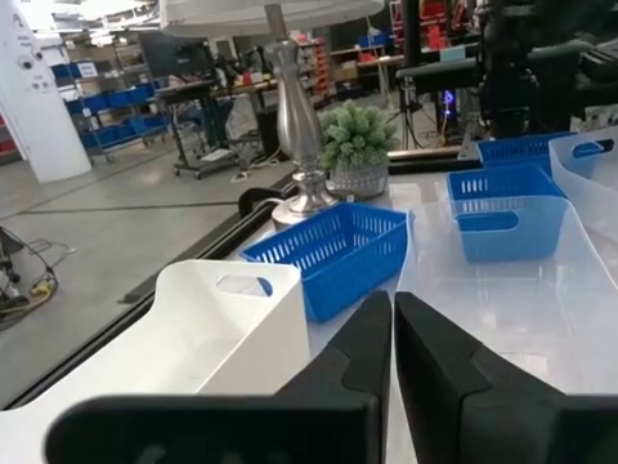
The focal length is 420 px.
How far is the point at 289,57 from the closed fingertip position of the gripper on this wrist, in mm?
478

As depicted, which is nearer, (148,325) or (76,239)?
(148,325)

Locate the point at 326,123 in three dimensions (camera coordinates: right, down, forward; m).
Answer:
(0.028, -0.163, 0.627)

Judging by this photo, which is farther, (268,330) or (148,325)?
(148,325)

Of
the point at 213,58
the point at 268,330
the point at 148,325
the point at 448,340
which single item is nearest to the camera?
the point at 448,340

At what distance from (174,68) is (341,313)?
389.7 centimetres

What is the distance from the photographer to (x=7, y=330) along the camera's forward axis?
238.5 centimetres

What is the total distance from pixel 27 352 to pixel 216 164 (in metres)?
2.27

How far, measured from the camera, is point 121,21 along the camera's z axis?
4511 millimetres

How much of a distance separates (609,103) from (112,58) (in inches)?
196.17

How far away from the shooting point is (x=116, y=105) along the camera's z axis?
15.171 feet

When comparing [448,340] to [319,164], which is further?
[319,164]

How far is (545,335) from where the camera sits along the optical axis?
32.7 centimetres

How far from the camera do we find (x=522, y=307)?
1.193 ft

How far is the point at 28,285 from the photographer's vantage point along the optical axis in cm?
280.1

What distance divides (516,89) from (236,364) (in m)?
0.59

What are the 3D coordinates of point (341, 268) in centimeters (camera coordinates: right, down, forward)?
(3.4, 3.6, 41.3)

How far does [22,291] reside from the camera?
2752mm

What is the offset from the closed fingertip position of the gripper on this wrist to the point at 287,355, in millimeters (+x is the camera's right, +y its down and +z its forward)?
(-36, 68, 193)

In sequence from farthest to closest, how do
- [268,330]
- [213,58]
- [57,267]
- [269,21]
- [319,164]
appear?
[213,58]
[57,267]
[319,164]
[269,21]
[268,330]

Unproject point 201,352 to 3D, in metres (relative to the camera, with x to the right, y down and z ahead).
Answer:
(-0.098, 0.111, 0.396)

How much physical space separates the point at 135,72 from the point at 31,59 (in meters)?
0.89

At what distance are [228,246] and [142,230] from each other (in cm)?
282.9

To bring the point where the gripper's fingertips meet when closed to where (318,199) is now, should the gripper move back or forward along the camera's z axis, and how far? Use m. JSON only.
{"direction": "forward", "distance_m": 0.487}

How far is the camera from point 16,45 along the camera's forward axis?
409.9 centimetres

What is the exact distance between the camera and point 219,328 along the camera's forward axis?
40.9 cm

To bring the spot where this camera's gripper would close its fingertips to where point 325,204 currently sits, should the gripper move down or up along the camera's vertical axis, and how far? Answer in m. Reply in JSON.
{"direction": "up", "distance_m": 0.060}
